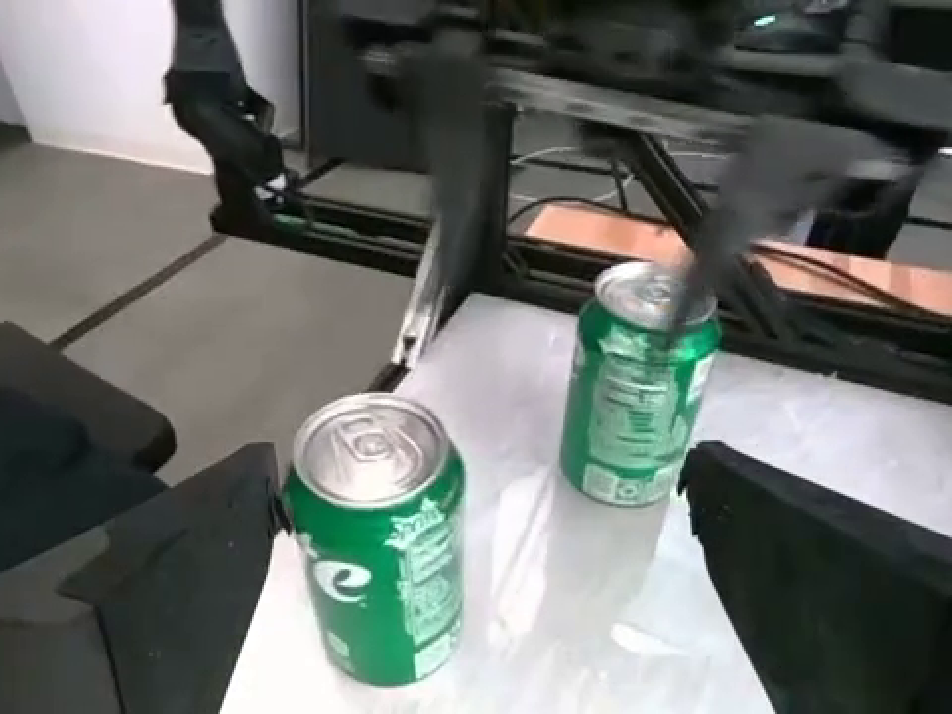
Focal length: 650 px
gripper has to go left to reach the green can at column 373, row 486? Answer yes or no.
yes
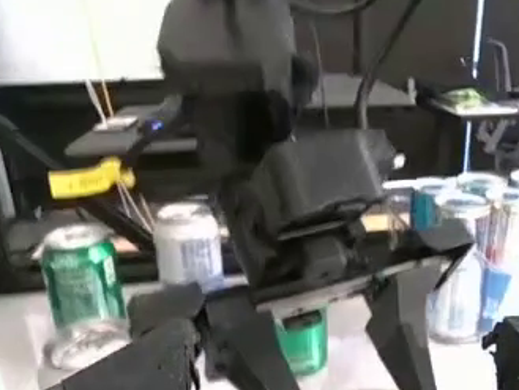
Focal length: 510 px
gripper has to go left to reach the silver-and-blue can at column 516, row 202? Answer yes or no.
no
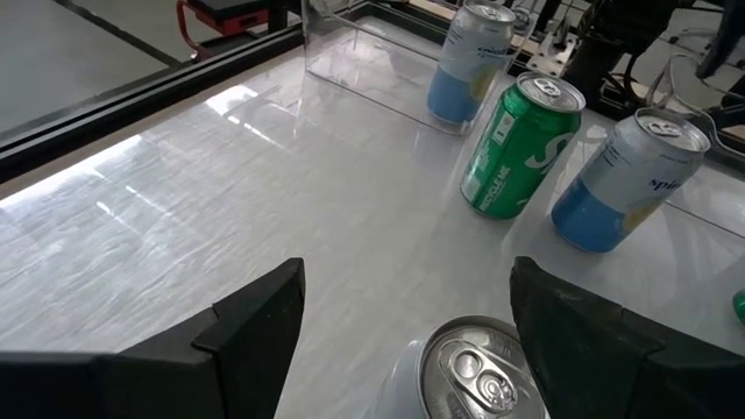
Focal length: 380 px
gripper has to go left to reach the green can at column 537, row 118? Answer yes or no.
no
